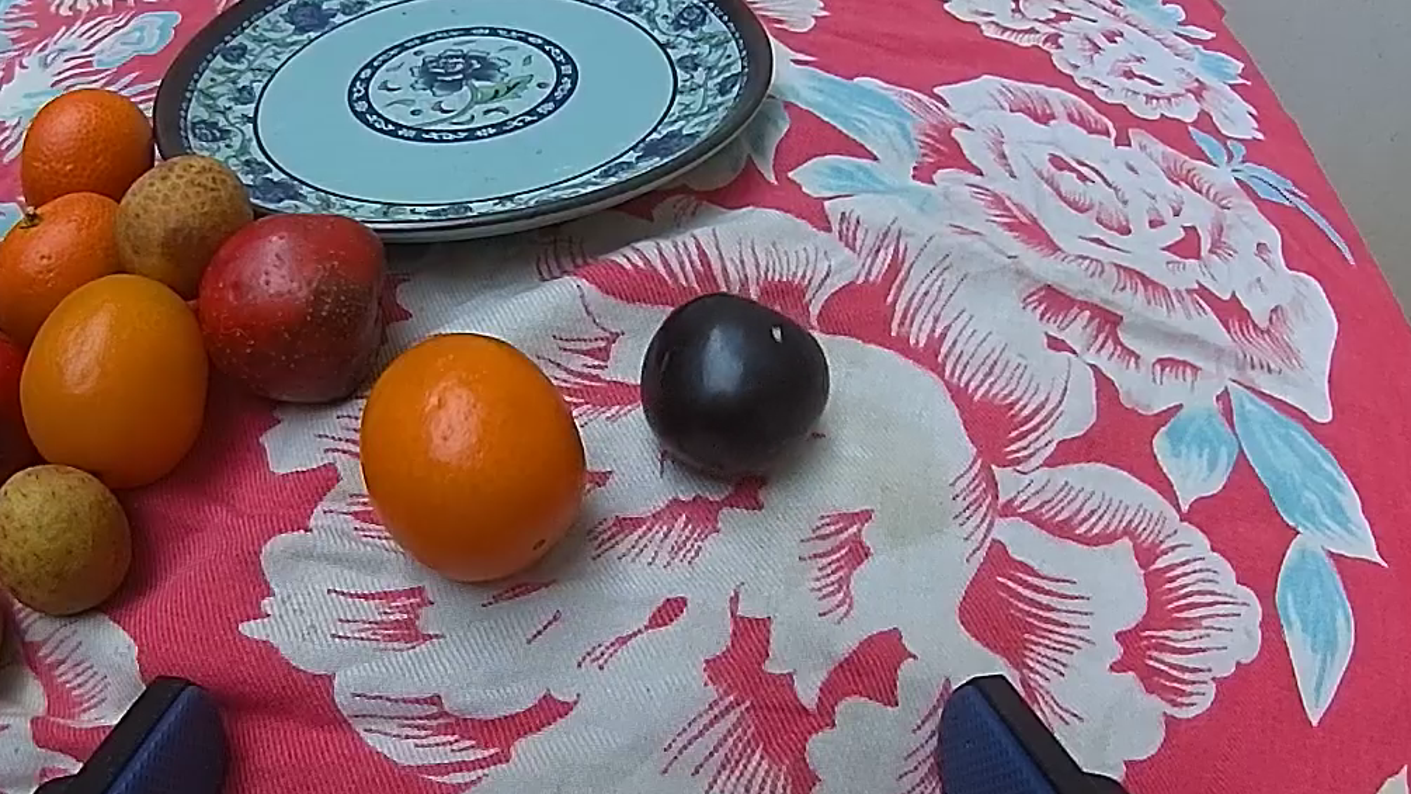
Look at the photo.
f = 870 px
### The single orange at 473,458 is where the tan fruit at 181,222 has to end up. Which way does it move, left or right?
Right.

### Depth check: is the patterned plate at 656,114 closer to or farther from the camera than the red fruit at 294,307 is? Answer closer or farther.
Farther.

### The patterned plate at 656,114 is staying where it is; to get the dark plum there, must it go farther from the camera or closer to it?
Farther.

### hey, in this photo is the dark plum on the left or right side of the red fruit at 294,307?
Right.

